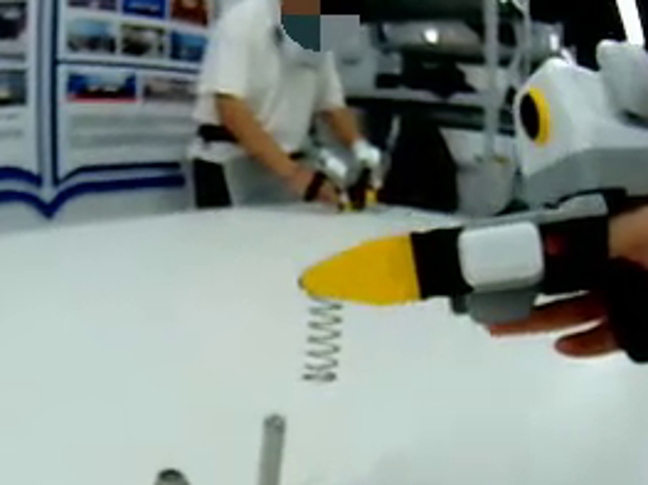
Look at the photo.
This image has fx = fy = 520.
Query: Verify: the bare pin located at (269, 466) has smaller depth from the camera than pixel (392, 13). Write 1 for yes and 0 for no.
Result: 1
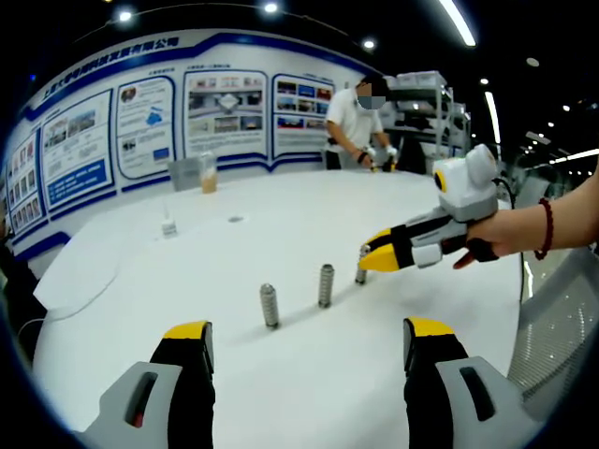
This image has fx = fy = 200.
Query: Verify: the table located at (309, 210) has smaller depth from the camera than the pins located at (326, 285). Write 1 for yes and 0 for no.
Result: 0
